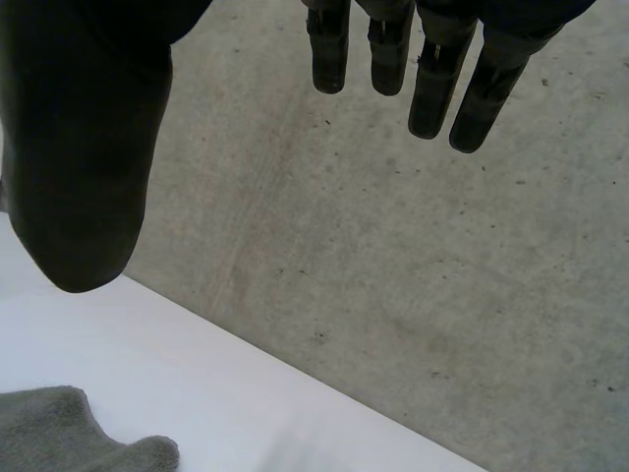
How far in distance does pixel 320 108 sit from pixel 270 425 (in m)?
0.500

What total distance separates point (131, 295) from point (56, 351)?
0.220m

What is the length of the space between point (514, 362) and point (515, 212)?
0.776ft

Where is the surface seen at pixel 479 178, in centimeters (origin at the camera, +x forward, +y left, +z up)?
(60.2, -26.2, 8.5)

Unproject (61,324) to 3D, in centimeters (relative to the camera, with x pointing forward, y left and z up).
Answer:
(55.4, 36.0, -13.2)

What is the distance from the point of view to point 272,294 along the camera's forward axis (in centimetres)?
70.7

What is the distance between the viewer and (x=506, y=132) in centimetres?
58.5

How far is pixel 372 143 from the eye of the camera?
2.111 ft

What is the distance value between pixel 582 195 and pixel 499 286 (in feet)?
0.585

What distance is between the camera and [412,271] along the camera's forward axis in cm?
64.1

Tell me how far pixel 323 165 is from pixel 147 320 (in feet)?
1.310

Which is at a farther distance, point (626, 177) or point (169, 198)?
point (169, 198)

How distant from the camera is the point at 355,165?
65.4 centimetres

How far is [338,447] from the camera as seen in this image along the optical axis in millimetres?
542

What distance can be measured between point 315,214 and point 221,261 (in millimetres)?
202

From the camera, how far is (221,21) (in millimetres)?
699

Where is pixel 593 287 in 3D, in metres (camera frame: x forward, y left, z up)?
(0.571, -0.420, -0.082)

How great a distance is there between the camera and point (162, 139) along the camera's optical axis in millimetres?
746

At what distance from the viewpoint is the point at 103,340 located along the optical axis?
21.99 inches
